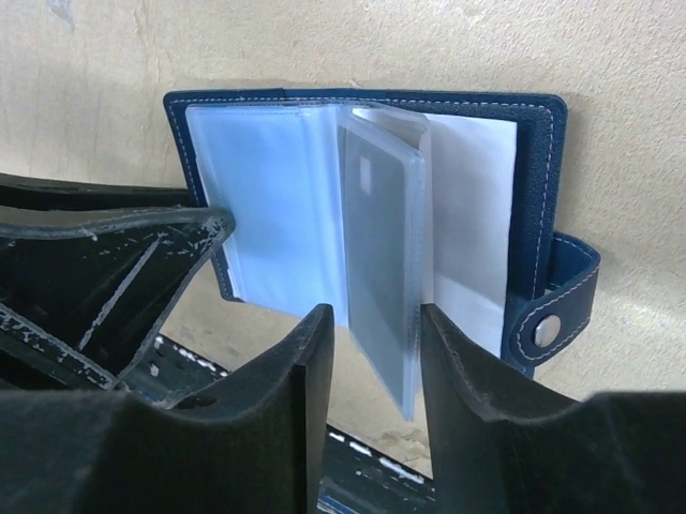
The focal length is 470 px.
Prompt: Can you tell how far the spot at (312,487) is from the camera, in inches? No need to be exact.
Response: Roughly 4 inches.

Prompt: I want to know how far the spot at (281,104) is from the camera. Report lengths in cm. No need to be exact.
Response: Estimated at 18 centimetres.

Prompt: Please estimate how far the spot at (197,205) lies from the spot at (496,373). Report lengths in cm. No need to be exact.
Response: Roughly 17 centimetres.

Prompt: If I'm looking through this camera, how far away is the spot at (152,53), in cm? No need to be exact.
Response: Around 20 centimetres.

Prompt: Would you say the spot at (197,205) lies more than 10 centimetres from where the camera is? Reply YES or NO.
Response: YES.

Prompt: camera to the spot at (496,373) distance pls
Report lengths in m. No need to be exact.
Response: That's 0.09 metres.

